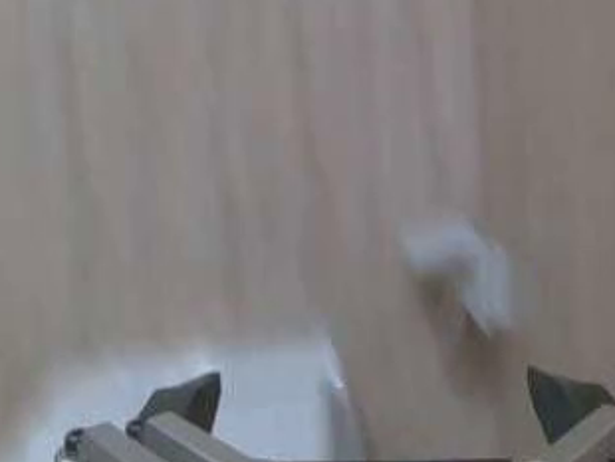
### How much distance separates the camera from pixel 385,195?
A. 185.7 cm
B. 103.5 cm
B. 103.5 cm

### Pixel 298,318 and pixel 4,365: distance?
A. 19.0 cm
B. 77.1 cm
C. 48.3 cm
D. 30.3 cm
C. 48.3 cm

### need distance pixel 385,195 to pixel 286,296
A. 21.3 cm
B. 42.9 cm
A. 21.3 cm

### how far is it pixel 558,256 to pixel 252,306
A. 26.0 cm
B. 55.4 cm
B. 55.4 cm

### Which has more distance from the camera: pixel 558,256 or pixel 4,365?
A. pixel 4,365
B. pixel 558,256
A. pixel 4,365

